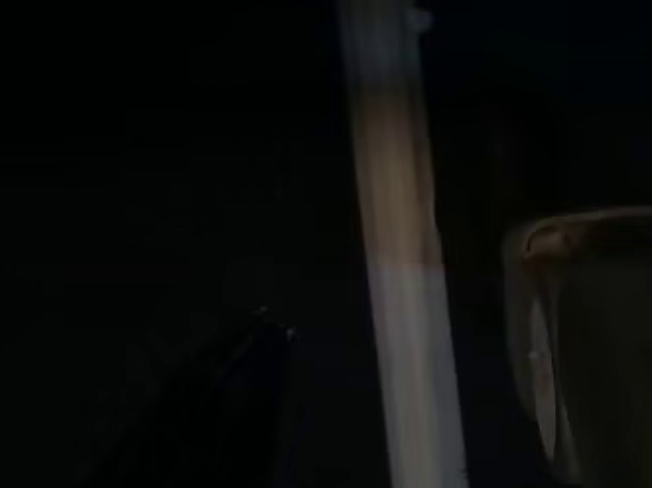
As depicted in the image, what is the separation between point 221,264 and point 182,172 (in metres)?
0.076

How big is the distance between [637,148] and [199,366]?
544 mm

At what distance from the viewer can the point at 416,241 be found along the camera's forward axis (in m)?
0.613

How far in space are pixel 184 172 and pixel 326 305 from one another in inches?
5.84

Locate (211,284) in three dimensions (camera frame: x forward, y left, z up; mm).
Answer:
(637, 86, -31)

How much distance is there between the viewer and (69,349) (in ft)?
2.158

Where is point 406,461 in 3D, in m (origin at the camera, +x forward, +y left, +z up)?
(0.655, -0.068, -0.179)

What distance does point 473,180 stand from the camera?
0.597 metres

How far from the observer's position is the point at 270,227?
2.046 ft

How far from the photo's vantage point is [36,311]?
657 millimetres

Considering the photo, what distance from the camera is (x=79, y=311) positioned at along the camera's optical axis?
2.137 feet

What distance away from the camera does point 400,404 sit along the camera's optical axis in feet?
2.107

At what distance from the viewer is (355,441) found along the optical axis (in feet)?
2.143

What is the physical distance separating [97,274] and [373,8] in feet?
0.961

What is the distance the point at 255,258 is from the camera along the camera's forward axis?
0.630 meters

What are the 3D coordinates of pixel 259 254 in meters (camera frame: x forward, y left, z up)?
(0.629, 0.049, -0.008)

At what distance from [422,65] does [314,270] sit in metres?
0.178

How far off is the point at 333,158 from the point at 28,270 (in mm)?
252
